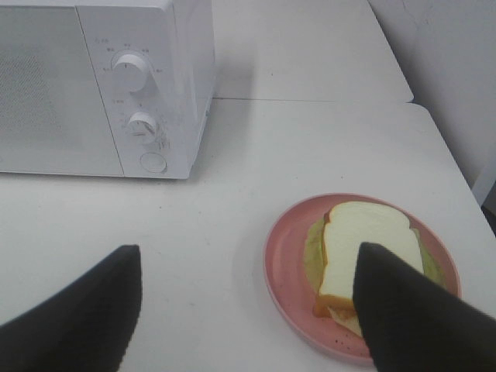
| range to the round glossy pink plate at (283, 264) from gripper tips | 0.339m |
